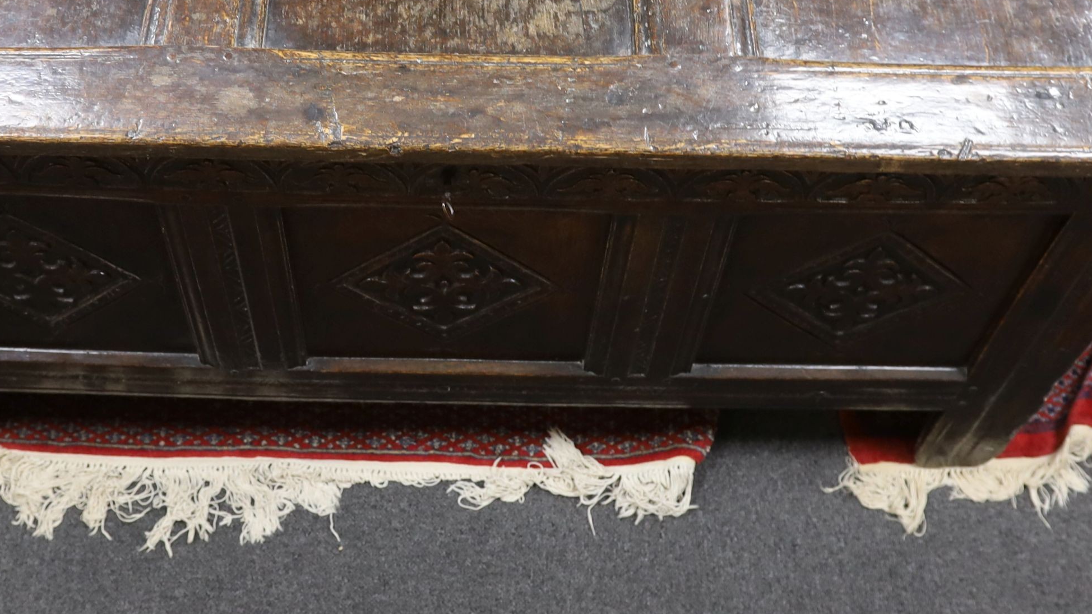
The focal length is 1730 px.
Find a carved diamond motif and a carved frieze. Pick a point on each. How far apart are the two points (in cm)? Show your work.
Carved diamond motif: at (445, 281), depth ≈ 149.4 cm
Carved frieze: at (460, 179), depth ≈ 137.2 cm
Difference in the image plane ≈ 9.2 cm
Depth difference = 149.4 − 137.2 = 12.2 cm
Total distance = √(difference in the image plane² + depth difference²) = √(9.2² + 12.2²) = 15.3 cm
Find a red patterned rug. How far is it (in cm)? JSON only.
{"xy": [285, 458], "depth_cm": 171.0}
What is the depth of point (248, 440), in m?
1.722
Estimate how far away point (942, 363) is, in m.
1.584
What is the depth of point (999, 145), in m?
1.303
